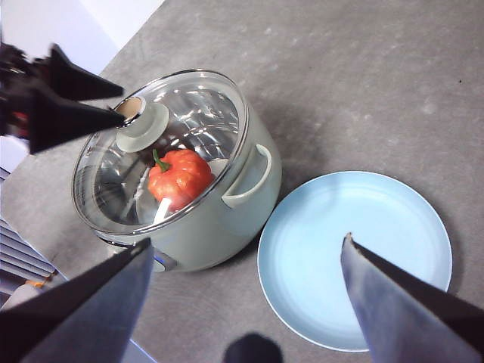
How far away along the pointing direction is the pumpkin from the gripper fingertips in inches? 10.8 inches
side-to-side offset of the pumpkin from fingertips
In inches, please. left 3.3 inches
